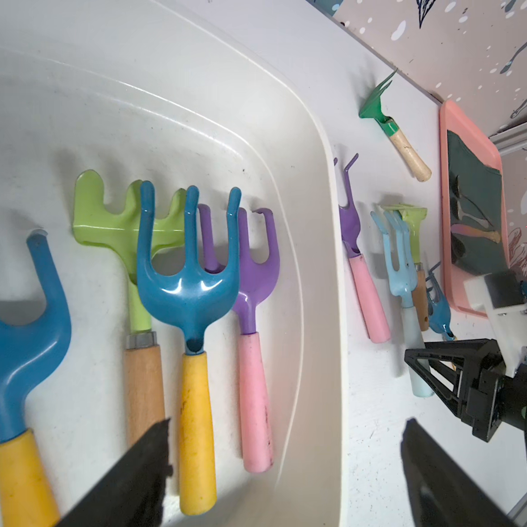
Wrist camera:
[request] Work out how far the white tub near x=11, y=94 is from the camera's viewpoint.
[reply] Looks like 0.19 m.
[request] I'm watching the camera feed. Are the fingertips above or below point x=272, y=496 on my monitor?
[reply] The fingertips appear above point x=272, y=496 in the photo.
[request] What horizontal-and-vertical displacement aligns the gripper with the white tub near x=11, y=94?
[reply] Needs 0.17 m to the left and 0.09 m up to point at the white tub near x=11, y=94.
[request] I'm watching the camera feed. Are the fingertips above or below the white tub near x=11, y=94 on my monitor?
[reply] In the camera image, the fingertips are below the white tub near x=11, y=94.
